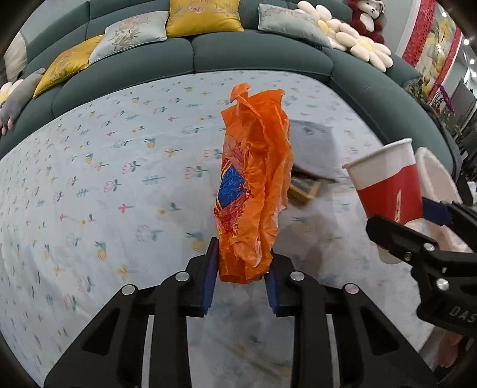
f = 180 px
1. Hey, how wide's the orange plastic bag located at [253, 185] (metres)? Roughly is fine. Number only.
0.04
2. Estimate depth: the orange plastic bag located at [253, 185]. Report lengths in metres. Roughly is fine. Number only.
0.10
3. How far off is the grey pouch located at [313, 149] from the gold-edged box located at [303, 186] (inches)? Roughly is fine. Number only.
2
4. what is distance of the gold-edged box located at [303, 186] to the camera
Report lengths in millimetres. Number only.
173
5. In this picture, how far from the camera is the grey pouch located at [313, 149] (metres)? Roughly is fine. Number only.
0.19
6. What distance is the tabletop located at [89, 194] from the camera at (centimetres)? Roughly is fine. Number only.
16
